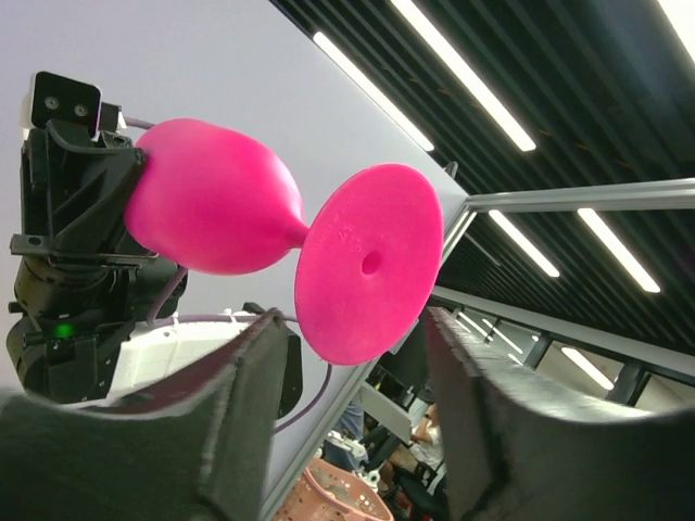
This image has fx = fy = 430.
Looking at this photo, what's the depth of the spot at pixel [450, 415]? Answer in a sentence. The range from the camera to the spot at pixel [450, 415] is 3.7 in.
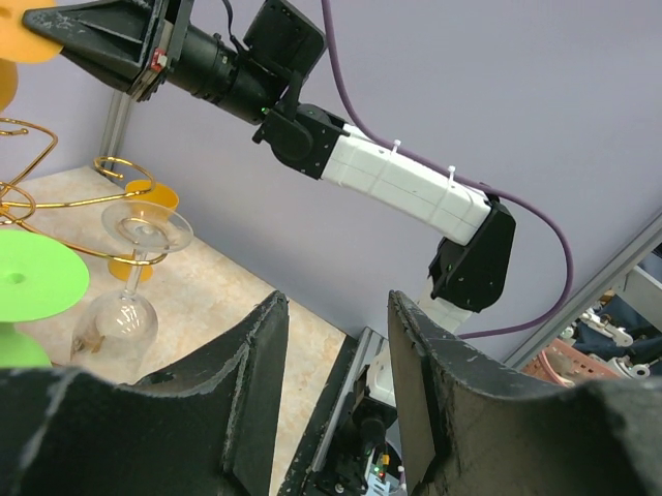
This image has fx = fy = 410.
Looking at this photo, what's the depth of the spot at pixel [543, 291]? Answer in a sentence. The range from the camera to the spot at pixel [543, 291] is 31.0 in.
